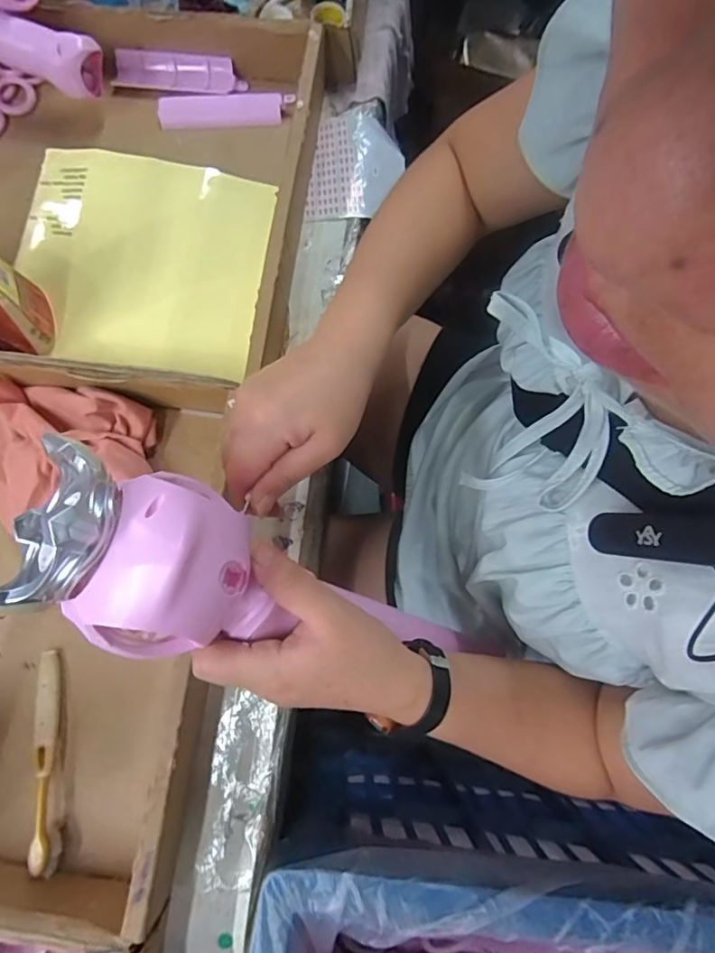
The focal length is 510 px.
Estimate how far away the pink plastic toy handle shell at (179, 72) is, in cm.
47.9
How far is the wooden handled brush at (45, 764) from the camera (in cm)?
34.9
